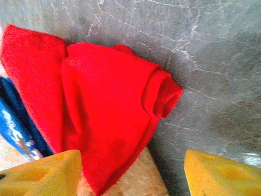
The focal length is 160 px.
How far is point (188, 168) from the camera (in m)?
0.088
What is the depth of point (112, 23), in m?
0.113
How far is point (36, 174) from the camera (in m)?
0.072
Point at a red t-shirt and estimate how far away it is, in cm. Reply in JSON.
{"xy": [106, 102], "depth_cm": 11.9}
